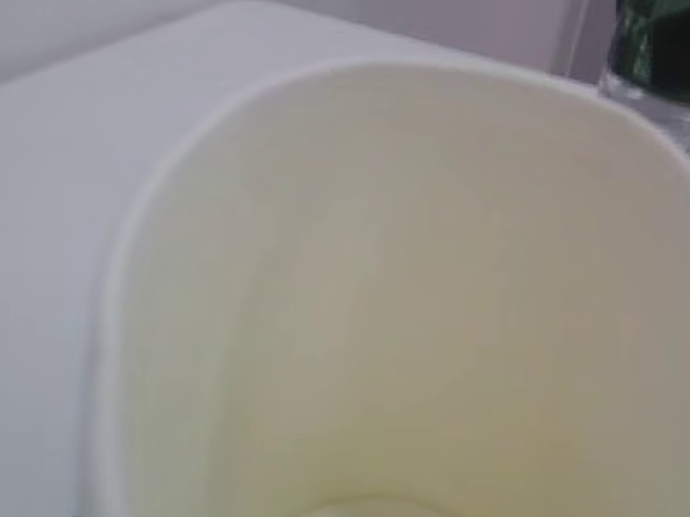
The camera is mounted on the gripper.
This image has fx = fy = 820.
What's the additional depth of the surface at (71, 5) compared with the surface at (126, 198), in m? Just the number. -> 0.144
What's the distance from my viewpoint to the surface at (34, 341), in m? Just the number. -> 0.325
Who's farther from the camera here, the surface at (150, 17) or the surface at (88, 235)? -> surface at (150, 17)
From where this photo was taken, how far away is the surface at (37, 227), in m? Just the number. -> 0.391
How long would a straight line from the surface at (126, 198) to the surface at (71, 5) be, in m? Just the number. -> 0.213
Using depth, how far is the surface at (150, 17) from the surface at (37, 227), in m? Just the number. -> 0.300
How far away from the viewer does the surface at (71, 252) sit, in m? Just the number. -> 0.376
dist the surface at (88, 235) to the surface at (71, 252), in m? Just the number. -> 0.015
